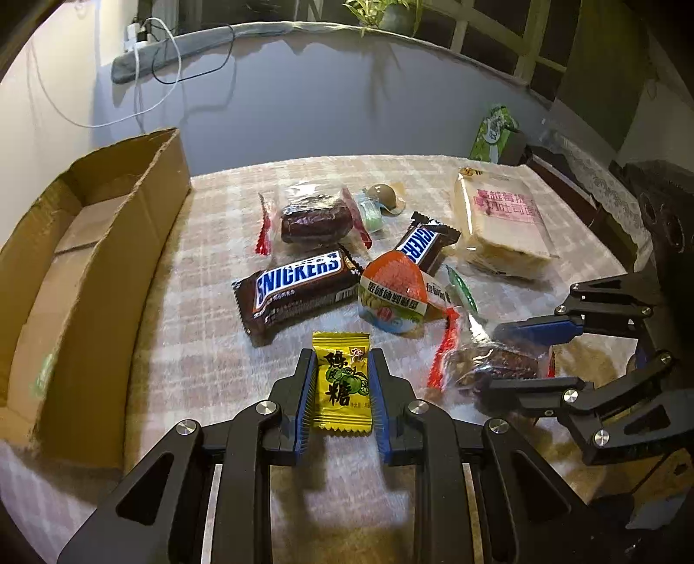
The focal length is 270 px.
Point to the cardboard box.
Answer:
(91, 277)

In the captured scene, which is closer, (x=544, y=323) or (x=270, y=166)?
(x=544, y=323)

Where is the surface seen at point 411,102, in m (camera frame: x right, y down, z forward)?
(0.201, -0.543, 0.621)

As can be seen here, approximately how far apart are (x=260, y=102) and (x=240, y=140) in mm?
114

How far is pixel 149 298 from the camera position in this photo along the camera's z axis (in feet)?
0.473

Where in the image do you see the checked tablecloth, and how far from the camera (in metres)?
[208,347], 0.133 metres

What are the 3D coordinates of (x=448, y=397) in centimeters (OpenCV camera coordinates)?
(5.8, 5.9, 12.9)

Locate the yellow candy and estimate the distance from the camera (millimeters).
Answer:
[342,381], 116 millimeters

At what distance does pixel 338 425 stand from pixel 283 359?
0.153ft

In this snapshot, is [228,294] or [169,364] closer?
[169,364]

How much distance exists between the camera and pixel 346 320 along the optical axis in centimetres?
15.5

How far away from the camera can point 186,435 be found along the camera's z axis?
0.061 metres

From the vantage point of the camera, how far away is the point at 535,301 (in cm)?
18.2

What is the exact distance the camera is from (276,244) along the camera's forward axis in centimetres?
18.3

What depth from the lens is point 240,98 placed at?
0.480 m

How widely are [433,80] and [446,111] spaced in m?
0.125

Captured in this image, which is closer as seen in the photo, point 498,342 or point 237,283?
point 498,342

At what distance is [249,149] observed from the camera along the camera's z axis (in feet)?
1.956

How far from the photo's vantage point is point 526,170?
0.367m

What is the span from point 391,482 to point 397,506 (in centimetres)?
1.3
